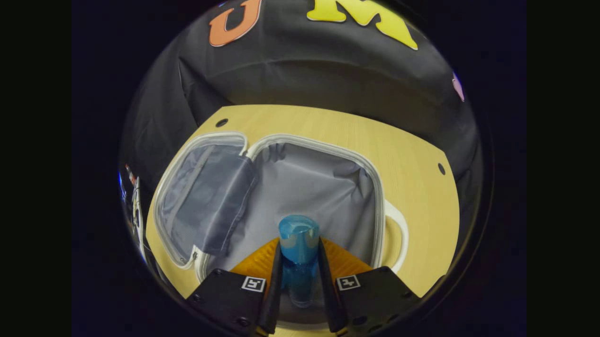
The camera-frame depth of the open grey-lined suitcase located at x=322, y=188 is 27 cm.
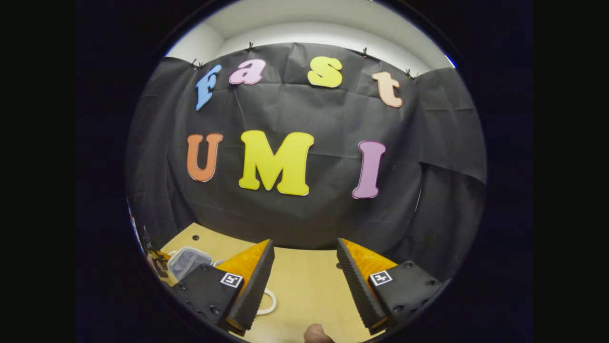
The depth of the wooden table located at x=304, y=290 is 52 cm.
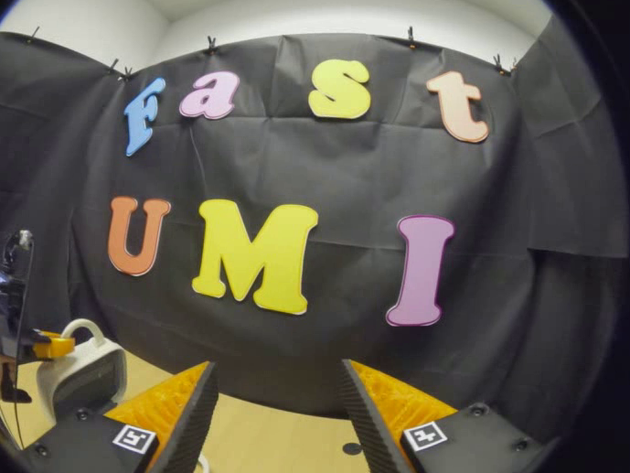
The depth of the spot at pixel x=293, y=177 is 81 cm.
